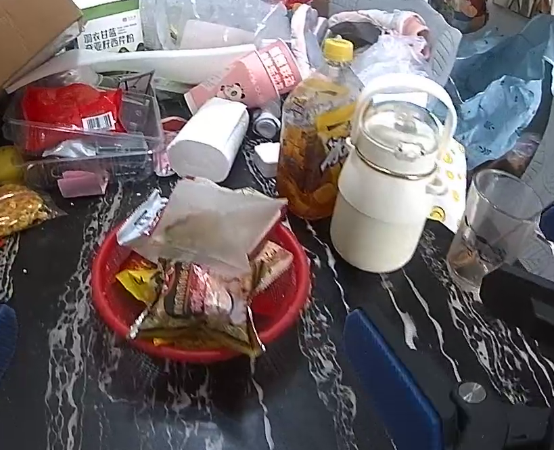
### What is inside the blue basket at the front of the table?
The basket is red, not blue, and it holds packaged snacks.

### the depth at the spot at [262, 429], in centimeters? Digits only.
28.9

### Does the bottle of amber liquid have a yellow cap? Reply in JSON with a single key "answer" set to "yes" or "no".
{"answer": "yes"}

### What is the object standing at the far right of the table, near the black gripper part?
A clear drinking glass

